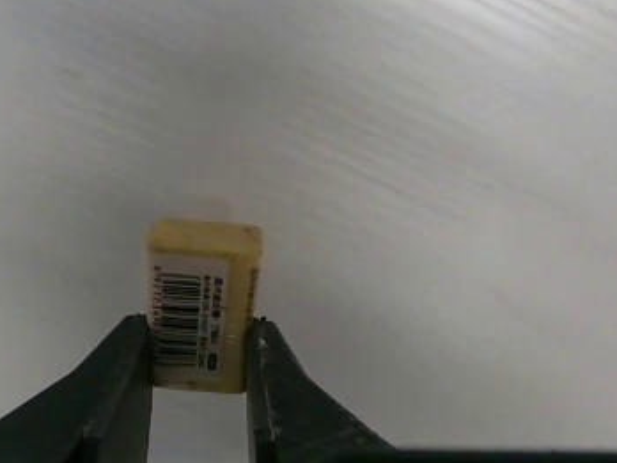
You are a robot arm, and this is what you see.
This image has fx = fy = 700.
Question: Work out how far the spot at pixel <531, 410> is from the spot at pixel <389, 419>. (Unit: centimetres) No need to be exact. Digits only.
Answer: 4

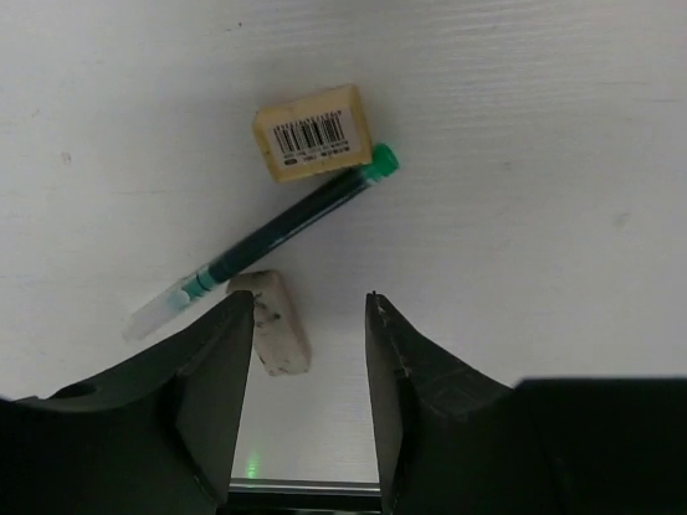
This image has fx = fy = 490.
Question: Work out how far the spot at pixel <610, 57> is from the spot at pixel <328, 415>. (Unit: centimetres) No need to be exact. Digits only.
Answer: 21

